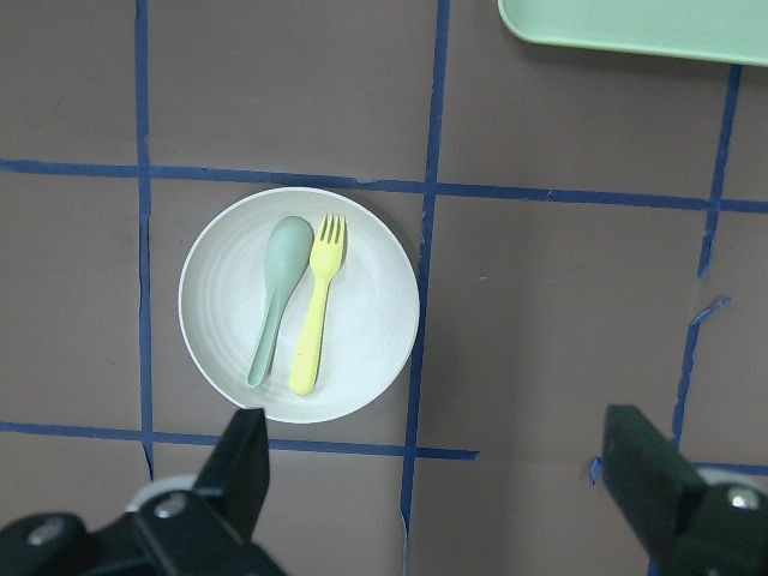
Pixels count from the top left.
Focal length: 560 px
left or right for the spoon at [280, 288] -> Left.
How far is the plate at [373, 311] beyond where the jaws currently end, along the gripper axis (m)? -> About 0.323 meters.
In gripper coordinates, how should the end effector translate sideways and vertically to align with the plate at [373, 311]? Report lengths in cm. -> 3.6 centimeters to the left, 5.1 centimeters down.
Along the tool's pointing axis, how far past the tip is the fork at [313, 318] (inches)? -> About 12.3 inches.
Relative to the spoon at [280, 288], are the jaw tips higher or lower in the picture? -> Lower.
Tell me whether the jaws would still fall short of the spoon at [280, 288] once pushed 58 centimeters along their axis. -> Nope.
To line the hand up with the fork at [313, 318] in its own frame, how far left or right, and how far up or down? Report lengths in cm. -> 8.7 centimeters to the left, 5.4 centimeters down.
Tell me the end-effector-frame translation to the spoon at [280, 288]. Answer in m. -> 0.113 meters to the left, 0.028 meters down, 0.308 meters forward.
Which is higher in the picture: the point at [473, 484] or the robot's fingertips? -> The robot's fingertips.
